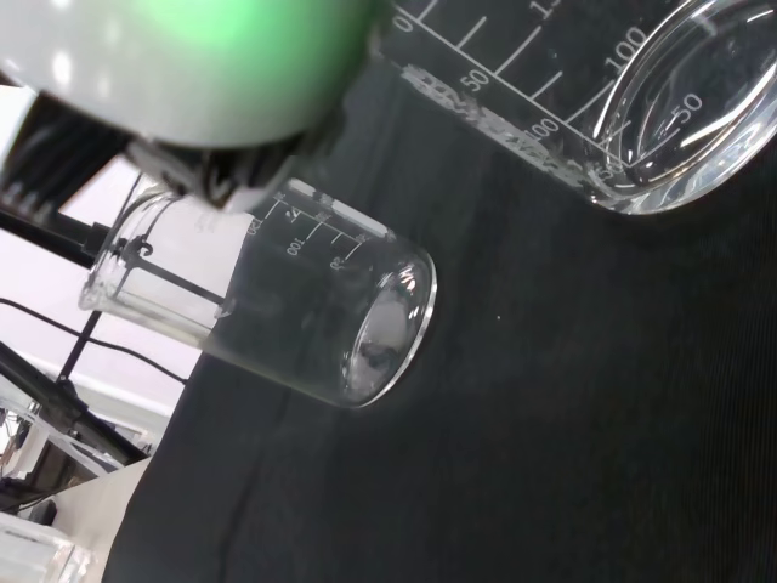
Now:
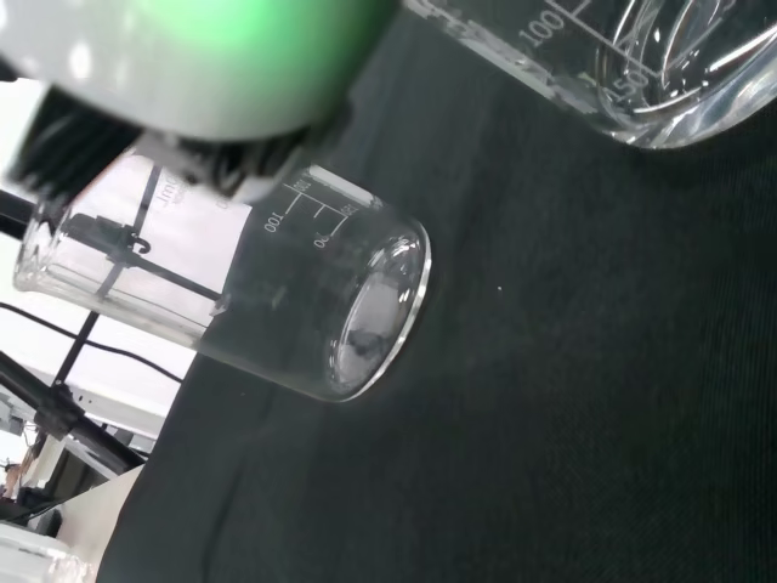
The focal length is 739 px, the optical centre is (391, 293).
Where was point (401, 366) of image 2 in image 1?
[410, 379]
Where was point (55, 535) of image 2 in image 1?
[51, 524]
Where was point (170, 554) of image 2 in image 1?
[186, 542]
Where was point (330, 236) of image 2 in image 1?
[345, 259]
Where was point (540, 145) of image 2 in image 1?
[534, 193]
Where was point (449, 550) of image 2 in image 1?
[458, 538]
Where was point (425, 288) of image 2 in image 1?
[432, 310]
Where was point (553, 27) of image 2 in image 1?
[550, 129]
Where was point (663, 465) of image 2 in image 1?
[631, 473]
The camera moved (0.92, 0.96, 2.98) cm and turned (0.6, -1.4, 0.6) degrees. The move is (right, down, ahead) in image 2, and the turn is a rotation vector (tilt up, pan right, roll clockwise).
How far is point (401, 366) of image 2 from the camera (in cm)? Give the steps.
In image 1: (410, 379)
Lens distortion: small
Corrected for the turn = (410, 379) rotated by (-0.6, 1.4, -0.6) degrees = (429, 387)
Shift in x = 429 − 401 = 28 px
Pixels from centre = 429 − 391 = 38 px
Depth = (focal length × move right − pixels from centre × move ahead) ÷ shift = (739 × 0.92 − 38 × 2.98) ÷ 28 = (679.88 − 113.24) ÷ 28 = 566.64 ÷ 28 = 20.2 cm
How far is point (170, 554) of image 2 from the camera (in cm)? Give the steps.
In image 1: (186, 542)
Lens distortion: small
Corrected for the turn = (186, 542) rotated by (-0.6, 1.4, -0.6) degrees = (207, 551)
Shift in x = 207 − 170 = 37 px
Pixels from centre = 207 − 391 = -184 px
Depth = (focal length × move right − pixels from centre × move ahead) ÷ shift = (739 × 0.92 − (-184) × 2.98) ÷ 37 = (679.88 − (-548.32)) ÷ 37 = 1228.2 ÷ 37 = 33.2 cm
